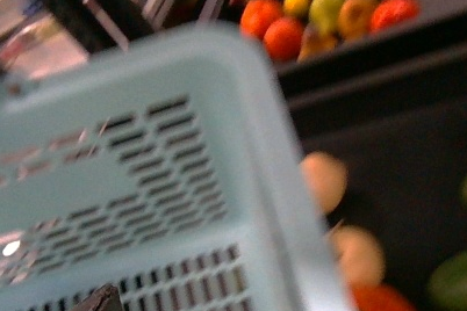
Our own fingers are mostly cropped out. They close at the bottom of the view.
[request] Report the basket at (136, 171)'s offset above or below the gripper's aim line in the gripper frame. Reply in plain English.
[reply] The up/down offset of the basket at (136, 171) from the tool axis, in gripper coordinates, is 5.9 centimetres down.
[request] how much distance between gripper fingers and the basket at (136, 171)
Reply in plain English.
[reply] The separation between the fingertips and the basket measures 21.6 centimetres.
